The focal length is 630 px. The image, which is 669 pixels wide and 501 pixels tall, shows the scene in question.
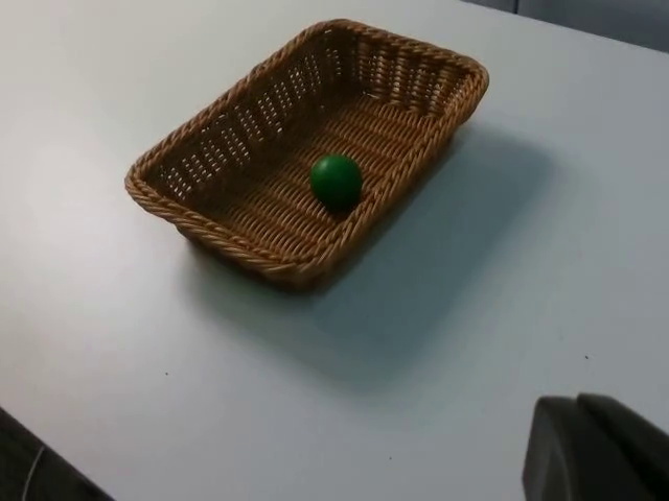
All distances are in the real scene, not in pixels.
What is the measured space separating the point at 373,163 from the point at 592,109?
23.7 cm

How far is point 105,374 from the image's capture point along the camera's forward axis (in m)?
0.468

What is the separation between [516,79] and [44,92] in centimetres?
52.2

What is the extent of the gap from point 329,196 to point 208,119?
0.126m

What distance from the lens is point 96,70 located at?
74.7 centimetres

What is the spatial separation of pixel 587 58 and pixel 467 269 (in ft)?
1.143

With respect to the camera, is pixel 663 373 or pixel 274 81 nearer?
pixel 663 373

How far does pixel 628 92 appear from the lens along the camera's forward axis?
66.4cm

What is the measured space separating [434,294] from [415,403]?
98mm

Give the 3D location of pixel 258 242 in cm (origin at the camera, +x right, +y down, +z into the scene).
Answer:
(-6.3, -2.2, 54.0)

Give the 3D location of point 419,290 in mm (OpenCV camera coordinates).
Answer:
(68, 17, 504)

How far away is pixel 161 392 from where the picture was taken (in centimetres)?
45.5

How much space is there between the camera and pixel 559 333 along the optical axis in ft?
1.542

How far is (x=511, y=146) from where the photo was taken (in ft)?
2.021

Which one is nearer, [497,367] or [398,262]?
[497,367]

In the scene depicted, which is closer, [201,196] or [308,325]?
[308,325]

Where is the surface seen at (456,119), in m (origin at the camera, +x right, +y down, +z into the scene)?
(0.105, -0.129, 0.549)

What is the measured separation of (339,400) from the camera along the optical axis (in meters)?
0.443

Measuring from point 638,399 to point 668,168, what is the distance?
25.5cm

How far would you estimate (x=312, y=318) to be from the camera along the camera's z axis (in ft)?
1.612

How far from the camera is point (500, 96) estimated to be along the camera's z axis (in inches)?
26.44

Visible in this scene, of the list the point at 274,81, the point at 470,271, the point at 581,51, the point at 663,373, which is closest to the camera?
the point at 663,373

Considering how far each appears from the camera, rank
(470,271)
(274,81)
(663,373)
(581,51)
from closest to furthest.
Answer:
(663,373), (470,271), (274,81), (581,51)
